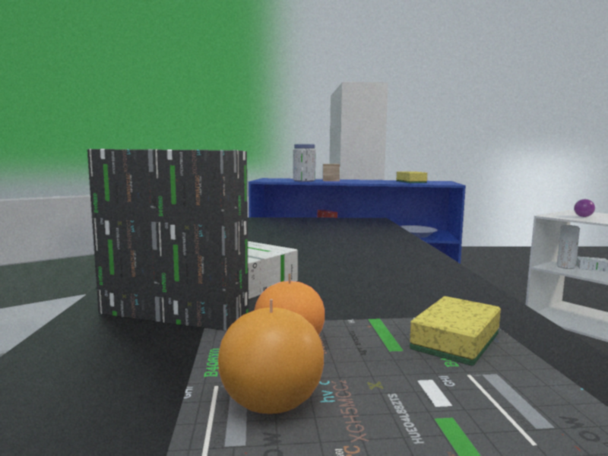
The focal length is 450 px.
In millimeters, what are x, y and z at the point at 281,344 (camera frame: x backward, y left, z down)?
(-320, 16, 83)

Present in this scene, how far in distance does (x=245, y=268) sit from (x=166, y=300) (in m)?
0.098

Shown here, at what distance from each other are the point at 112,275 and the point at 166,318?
86mm

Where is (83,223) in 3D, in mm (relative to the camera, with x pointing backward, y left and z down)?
(-1721, 843, -19)

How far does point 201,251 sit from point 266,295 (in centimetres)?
10.0

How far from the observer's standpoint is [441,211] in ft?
5.518

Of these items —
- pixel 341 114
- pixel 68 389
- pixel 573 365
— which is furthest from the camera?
pixel 341 114

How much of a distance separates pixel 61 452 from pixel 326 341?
0.851 ft

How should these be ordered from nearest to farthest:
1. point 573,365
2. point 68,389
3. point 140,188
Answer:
point 68,389 → point 573,365 → point 140,188

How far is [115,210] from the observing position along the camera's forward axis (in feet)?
1.717

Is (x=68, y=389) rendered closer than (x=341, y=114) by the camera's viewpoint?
Yes

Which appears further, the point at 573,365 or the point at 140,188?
the point at 140,188

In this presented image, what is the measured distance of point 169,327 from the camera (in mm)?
513

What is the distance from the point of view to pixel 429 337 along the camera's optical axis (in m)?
0.447

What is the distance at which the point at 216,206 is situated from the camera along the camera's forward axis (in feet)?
1.588

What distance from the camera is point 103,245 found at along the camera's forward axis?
1.759 ft

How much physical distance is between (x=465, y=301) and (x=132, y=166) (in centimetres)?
40.8

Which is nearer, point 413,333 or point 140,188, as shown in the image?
point 413,333

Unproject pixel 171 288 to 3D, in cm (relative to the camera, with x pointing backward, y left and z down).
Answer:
(-51.7, 15.2, 6.9)

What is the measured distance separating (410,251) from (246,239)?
47.5cm

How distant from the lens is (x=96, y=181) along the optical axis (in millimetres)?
524

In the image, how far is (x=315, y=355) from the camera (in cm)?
33.4

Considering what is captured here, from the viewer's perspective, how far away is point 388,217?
171.0cm
